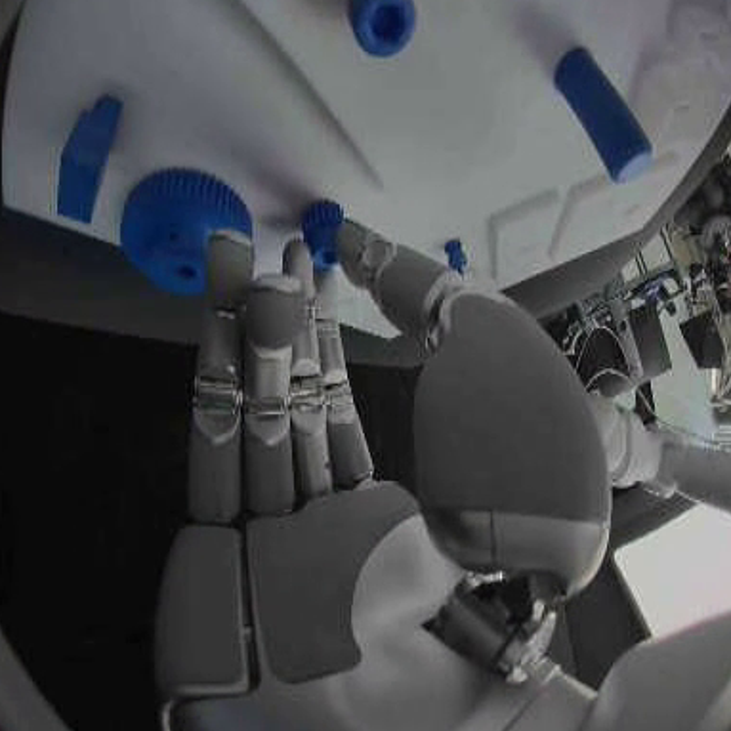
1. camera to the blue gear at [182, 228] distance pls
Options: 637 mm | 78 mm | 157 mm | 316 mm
78 mm
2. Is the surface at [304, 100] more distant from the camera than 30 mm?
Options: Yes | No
Yes
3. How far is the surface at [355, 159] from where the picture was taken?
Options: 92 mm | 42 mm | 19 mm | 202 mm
92 mm
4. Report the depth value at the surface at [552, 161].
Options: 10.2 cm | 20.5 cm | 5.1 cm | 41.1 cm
10.2 cm
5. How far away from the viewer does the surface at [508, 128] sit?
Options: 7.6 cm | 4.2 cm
7.6 cm
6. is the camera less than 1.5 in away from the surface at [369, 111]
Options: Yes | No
No
